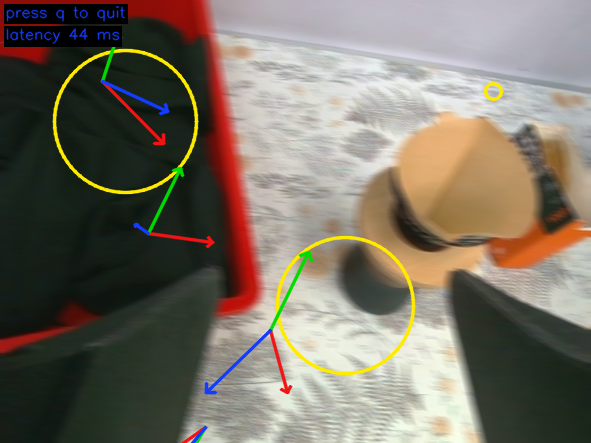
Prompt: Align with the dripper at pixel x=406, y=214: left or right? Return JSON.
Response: {"answer": "right"}

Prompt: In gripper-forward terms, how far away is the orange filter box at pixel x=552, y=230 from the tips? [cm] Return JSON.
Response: {"answer_cm": 19.4}

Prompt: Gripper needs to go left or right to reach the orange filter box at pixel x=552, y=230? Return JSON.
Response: {"answer": "right"}

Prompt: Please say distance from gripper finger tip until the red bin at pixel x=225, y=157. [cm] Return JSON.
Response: {"answer_cm": 29.6}

